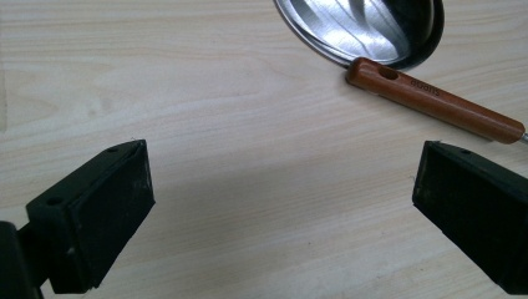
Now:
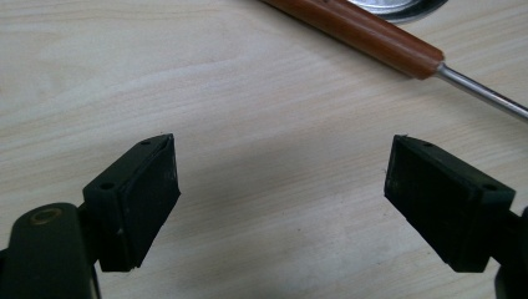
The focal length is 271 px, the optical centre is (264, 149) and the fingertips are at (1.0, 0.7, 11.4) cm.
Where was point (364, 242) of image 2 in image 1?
[365, 257]
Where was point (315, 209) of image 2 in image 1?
[323, 226]
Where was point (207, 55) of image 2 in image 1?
[234, 90]
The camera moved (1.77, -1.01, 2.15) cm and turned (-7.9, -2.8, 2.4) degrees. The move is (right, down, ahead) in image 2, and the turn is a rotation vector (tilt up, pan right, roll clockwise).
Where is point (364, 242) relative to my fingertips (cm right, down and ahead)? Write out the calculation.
Same point in image 1: (365, 257)
Lens distortion: small
Without the rotation = (365, 257) rotated by (7.9, 2.8, -2.4) degrees = (379, 213)
Parallax in y = 213 - 242 = -29 px
Pixels from centre = 213 - 149 = 64 px
Depth = (focal length * move down - pixels from centre * move ahead) / parallax = (271 * (-1.01) - 64 * 2.15) / (-29) = (-273.71 - 137.6) / (-29) = -411.31 / (-29) = 14.2 cm
Right of the camera = (x - centre x) * depth / focal length = (364 - 264) * 14.2 / 271 = 5.2 cm
Down from the camera = (y - centre y) * depth / focal length = (242 - 149) * 14.2 / 271 = 4.9 cm
From the fingertips = (right, down, depth) - fingertips = (5.2, 4.9, 14.2) - (1.0, 0.7, 11.4) = (4.2, 4.2, 2.8) cm
Between the fingers? no
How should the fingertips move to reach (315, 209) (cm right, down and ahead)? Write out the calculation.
Same point in image 1: (323, 226)
Lens distortion: small
Without the rotation = (323, 226) rotated by (7.9, 2.8, -2.4) degrees = (338, 185)
Parallax in y = 185 - 209 = -24 px
Pixels from centre = 185 - 149 = 36 px
Depth = (focal length * move down - pixels from centre * move ahead) / parallax = (271 * (-1.01) - 36 * 2.15) / (-24) = (-273.71 - 77.4) / (-24) = -351.11 / (-24) = 14.6 cm
Right of the camera = (x - centre x) * depth / focal length = (315 - 264) * 14.6 / 271 = 2.7 cm
Down from the camera = (y - centre y) * depth / focal length = (209 - 149) * 14.6 / 271 = 3.2 cm
From the fingertips = (right, down, depth) - fingertips = (2.7, 3.2, 14.6) - (1.0, 0.7, 11.4) = (1.7, 2.5, 3.2) cm
Between the fingers? no
